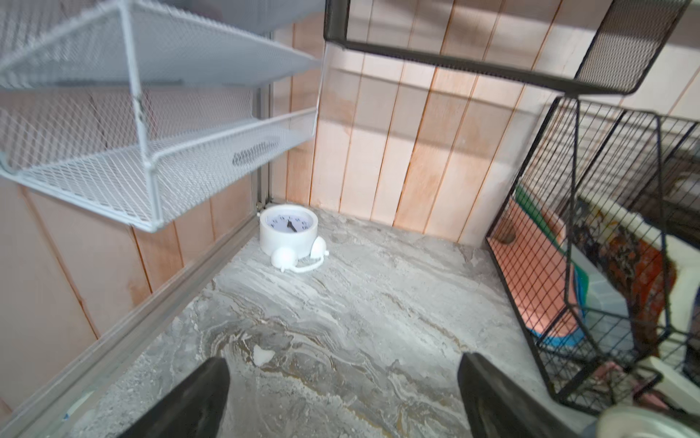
Input: Give the along-axis distance from the fingertip plane to the white alarm clock at (290, 241). Give it in inches.
Output: 9.1 inches
Input: sideways move needed to align with the white alarm clock at (290, 241) (inches)?
Output: left 2.9 inches
